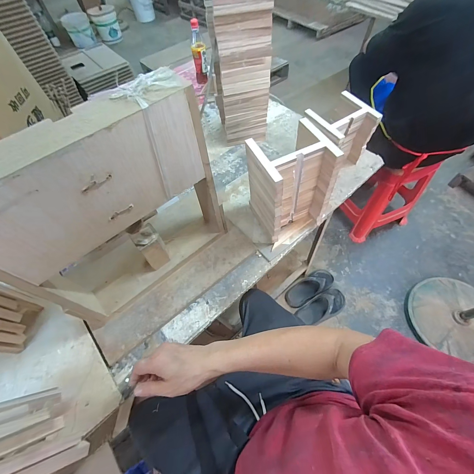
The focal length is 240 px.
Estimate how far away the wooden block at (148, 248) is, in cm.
60.8
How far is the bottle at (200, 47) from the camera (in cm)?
105.7
